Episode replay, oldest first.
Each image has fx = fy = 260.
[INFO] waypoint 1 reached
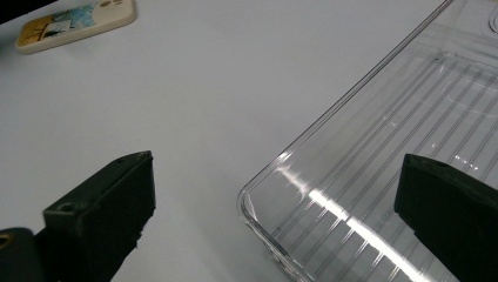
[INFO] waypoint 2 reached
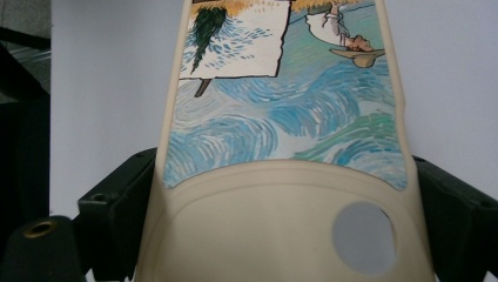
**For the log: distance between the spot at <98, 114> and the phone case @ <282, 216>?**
227 millimetres

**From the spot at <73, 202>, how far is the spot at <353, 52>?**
231 millimetres

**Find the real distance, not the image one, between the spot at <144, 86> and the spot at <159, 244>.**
203 millimetres

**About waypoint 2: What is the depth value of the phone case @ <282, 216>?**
65 millimetres

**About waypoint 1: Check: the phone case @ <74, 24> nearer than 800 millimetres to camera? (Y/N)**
Y

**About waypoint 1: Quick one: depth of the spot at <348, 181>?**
181 millimetres

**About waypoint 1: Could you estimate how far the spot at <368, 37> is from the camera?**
264 millimetres

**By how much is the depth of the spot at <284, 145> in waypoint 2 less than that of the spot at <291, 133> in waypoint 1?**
142 millimetres

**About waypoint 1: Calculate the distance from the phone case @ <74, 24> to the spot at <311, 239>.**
428 millimetres

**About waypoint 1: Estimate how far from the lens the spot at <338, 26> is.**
282 millimetres

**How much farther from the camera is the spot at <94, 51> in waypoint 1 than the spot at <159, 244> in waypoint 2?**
276 millimetres

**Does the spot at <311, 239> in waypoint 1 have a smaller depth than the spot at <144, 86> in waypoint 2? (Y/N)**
Y

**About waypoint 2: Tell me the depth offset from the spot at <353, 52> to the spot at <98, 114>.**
155 millimetres

